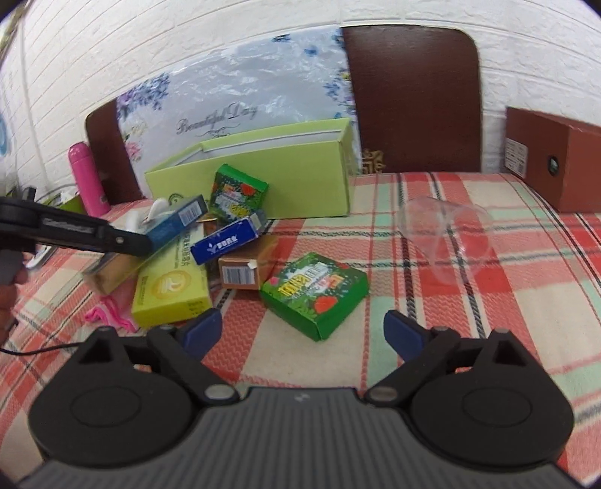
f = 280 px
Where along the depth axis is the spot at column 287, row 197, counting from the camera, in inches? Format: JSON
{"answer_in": 12.4}
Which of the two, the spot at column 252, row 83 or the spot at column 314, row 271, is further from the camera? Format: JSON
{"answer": "spot at column 252, row 83"}
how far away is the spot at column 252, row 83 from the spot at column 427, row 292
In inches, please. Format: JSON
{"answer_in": 15.6}
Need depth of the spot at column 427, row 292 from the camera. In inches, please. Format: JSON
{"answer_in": 7.9}
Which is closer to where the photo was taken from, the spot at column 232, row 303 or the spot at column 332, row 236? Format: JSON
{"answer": "spot at column 232, row 303"}
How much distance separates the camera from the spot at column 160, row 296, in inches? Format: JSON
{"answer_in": 7.6}
